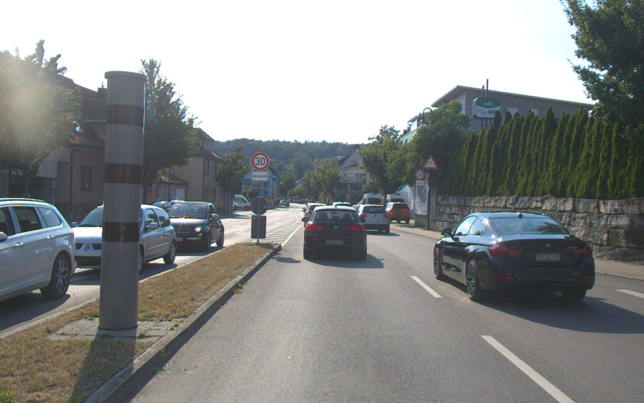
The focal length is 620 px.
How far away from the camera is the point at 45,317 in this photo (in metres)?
8.24

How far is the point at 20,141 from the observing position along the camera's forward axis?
29.0 metres

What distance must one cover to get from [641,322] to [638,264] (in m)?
8.35

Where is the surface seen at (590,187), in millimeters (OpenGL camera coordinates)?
(8829, 427, -20214)

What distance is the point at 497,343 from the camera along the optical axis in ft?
22.7

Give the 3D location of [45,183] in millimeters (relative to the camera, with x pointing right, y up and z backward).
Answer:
(-17270, 1092, -39326)

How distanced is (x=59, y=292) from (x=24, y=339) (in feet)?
10.4

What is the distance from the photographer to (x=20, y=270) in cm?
836

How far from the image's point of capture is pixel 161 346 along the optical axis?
6.04 metres

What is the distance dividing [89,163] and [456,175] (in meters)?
25.6

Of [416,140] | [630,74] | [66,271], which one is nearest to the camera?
[66,271]

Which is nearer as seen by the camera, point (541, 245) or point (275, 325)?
point (275, 325)

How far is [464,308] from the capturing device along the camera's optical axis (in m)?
9.28

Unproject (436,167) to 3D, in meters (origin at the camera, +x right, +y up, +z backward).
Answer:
(6.77, 1.89, -36.60)

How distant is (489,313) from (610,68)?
9.35m

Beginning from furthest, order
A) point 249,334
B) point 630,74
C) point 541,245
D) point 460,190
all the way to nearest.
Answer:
point 460,190 > point 630,74 > point 541,245 > point 249,334

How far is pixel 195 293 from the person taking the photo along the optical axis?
948 centimetres

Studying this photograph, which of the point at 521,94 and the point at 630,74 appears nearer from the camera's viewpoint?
the point at 630,74

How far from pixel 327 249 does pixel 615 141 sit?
984 centimetres

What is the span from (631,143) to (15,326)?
1719 cm

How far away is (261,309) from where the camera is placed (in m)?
8.93

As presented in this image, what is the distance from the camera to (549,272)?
28.6 ft

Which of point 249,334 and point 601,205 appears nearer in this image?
point 249,334
